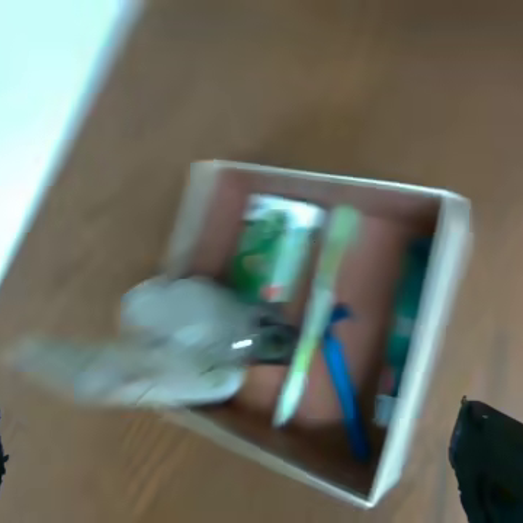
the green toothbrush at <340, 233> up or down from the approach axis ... down
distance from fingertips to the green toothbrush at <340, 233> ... 326 millimetres
